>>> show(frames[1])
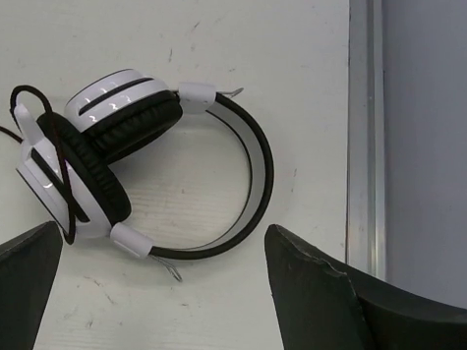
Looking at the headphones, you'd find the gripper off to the right in this shot.
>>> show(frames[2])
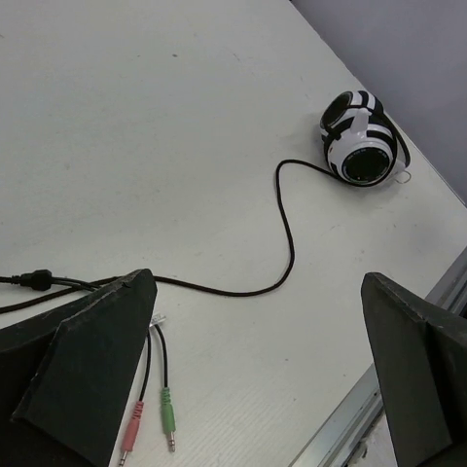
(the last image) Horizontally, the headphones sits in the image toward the right.
